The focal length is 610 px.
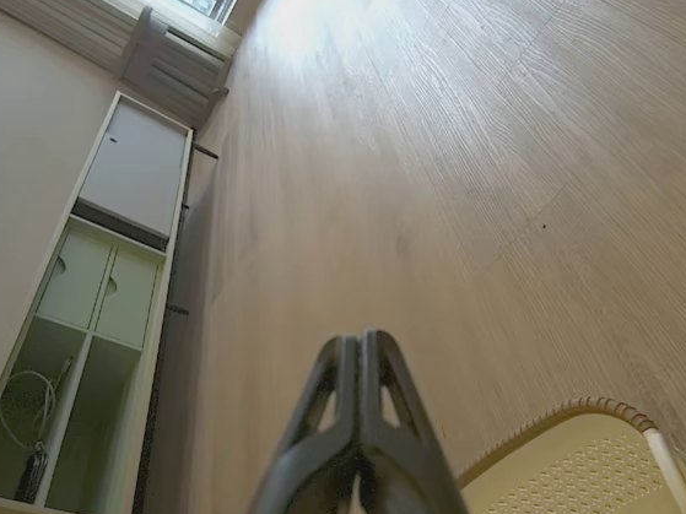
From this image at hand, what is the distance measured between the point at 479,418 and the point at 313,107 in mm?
1325

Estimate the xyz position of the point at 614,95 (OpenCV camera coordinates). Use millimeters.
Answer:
(341, -204, 755)

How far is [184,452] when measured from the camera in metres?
1.682

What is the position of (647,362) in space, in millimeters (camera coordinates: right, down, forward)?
(292, 101, 577)

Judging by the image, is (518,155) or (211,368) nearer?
(518,155)

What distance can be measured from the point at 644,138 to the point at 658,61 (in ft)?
0.338

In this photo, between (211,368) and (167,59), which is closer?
(211,368)

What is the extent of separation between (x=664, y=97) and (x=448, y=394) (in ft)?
1.474

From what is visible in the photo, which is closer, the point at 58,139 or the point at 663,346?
the point at 663,346

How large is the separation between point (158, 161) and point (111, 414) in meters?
1.141

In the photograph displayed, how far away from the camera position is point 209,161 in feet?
9.866

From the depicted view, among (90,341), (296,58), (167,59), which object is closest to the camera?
(90,341)

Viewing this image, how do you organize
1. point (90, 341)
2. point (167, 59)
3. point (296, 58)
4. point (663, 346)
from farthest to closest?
point (167, 59)
point (296, 58)
point (90, 341)
point (663, 346)

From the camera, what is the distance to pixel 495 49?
105.3 cm

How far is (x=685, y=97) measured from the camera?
0.655m

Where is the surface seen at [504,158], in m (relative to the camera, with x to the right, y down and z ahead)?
(0.243, -0.146, 0.905)

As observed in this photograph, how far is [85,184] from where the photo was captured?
2.100 m

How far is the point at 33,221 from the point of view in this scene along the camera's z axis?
2355 mm

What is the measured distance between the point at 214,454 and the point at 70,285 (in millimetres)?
650

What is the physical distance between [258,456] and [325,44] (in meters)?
1.354

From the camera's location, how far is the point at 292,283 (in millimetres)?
1459

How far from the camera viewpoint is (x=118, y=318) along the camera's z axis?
5.680ft

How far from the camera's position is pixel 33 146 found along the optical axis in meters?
2.683
